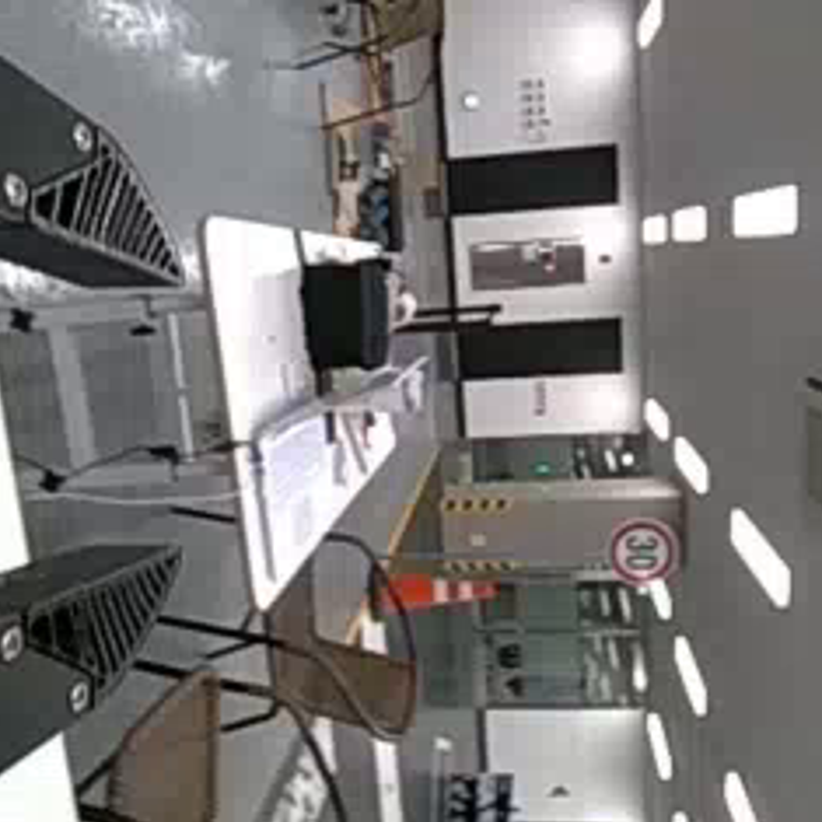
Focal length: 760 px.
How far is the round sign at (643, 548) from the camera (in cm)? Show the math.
Actual span ~ 45.6 cm
Opposite edges: (643, 519), (643, 585)
Apparent span = 585 - 519 = 66 px
Distance from the camera = focal length * actual span / apparent span = 760 * 45.6 / 66 = 525.1 cm
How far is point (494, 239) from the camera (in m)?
9.205
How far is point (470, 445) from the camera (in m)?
9.729
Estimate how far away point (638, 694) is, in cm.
1074.6
